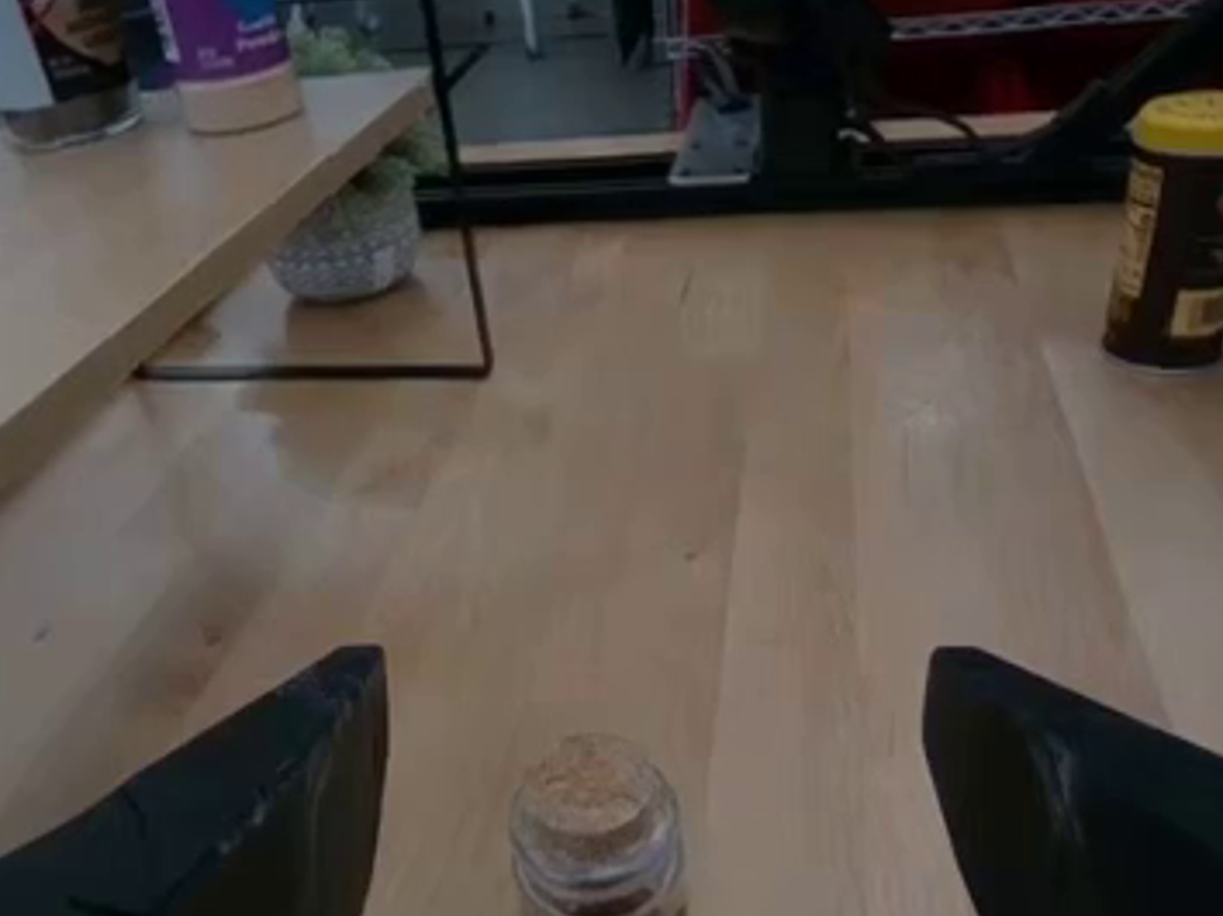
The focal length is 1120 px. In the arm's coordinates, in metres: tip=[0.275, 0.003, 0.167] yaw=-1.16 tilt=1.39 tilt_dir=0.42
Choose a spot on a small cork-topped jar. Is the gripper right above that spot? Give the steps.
Small cork-topped jar: at (595, 827)
Going straight down, the gripper lands: below the picture
Gap right in the picture ≈ -0.012 m
Gap up in the picture ≈ 0.086 m
Picture right, in the arm's axes = (cos(yaw), sin(yaw)) = (cos(-1.16), sin(-1.16)) = (0.399, -0.917)
Picture up, in the arm's axes = (-sin(yaw), cos(yaw)) = (0.917, 0.399)
Move = gap right * picture right + gap up * picture up = -0.012 * (0.399, -0.917) + 0.086 * (0.917, 0.399) = (0.074, 0.045) m
Target = tip + move = (0.275, 0.003) + (0.074, 0.045) = (0.349, 0.048) m
Distance to move = sqrt(0.074^2 + 0.045^2) = 0.087 m
Lined up (within 0.02 m)? 0.087 >= 0.02, so no
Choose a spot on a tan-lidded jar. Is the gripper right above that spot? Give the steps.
Tan-lidded jar: at (36, 8)
Going straight down, the gripper lands: below the picture
Gap right in the picture ≈ -0.200 m
Gap up in the picture ≈ 0.358 m
Picture right, in the arm's axes = (cos(yaw), sin(yaw)) = (cos(-1.16), sin(-1.16)) = (0.399, -0.917)
Picture up, in the arm's axes = (-sin(yaw), cos(yaw)) = (0.917, 0.399)
Move = gap right * picture right + gap up * picture up = -0.200 * (0.399, -0.917) + 0.358 * (0.917, 0.399) = (0.248, 0.326) m
Target = tip + move = (0.275, 0.003) + (0.248, 0.326) = (0.523, 0.329) m
Distance to move = sqrt(0.248^2 + 0.326^2) = 0.410 m
Lined up (within 0.02 m)? 0.410 >= 0.02, so no
